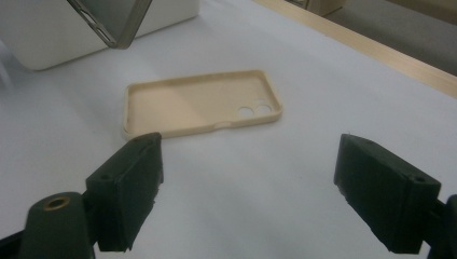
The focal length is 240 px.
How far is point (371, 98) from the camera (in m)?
0.283
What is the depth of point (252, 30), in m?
0.375
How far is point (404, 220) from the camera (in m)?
0.067
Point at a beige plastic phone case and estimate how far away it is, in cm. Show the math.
Location: (177, 107)
Opposite edges: (124, 114), (274, 94)
Apparent span = √((274 - 124)² + (114 - 94)²) = 151 px
True span ≈ 16.9 cm
Distance from the camera = focal length × true span / apparent span = 240 × 16.9 / 151 = 26.9 cm
